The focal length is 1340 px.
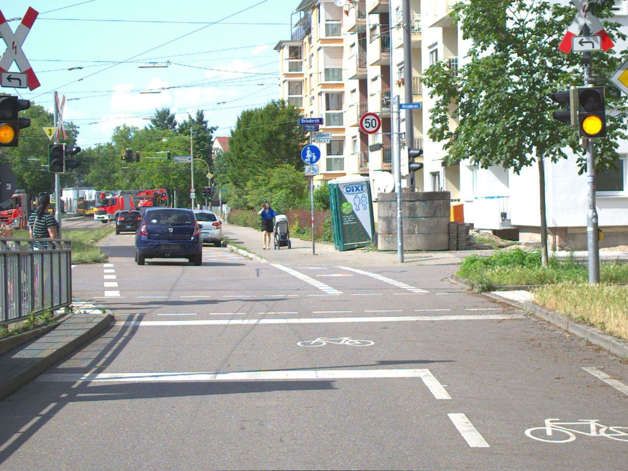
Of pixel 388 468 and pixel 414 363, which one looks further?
pixel 414 363

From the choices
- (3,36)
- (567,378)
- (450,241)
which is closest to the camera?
(567,378)

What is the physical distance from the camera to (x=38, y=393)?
1073 cm

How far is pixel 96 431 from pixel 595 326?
7.40m

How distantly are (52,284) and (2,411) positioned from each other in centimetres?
586

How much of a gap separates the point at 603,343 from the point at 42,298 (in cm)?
607

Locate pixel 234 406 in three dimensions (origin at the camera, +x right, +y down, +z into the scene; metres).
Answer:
(-0.59, 1.26, 9.99)

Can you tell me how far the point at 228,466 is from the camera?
772cm

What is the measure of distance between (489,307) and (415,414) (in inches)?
362

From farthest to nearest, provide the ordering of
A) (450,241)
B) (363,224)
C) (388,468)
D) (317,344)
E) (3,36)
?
(363,224) > (450,241) > (3,36) > (317,344) > (388,468)

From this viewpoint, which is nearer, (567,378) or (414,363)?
(567,378)

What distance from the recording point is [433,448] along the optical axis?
27.3 ft

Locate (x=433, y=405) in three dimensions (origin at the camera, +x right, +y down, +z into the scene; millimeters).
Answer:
(883, 1248, 9953)

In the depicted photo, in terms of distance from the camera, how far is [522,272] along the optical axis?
22.6m

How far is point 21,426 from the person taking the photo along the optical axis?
922 centimetres

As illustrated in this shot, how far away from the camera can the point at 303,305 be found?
1966 cm

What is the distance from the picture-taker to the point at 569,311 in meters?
16.3

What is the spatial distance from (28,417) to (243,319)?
751 cm

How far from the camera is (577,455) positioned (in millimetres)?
8139

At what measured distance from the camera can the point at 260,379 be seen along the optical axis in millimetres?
11536

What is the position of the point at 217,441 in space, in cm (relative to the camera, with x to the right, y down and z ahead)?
(-62, 131, 857)

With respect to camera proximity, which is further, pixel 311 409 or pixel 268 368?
pixel 268 368

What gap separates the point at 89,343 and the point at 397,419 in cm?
556
